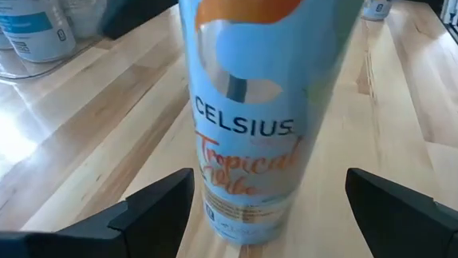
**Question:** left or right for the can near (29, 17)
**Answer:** That's left.

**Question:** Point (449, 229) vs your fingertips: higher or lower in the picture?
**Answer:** Point (449, 229) is lower in the picture.

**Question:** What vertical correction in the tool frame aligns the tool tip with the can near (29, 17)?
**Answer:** The gripper should go 7.8 centimeters up.

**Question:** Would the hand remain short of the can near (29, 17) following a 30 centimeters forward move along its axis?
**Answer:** no

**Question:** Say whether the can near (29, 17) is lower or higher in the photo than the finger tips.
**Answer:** The can near (29, 17) is higher in the photo.

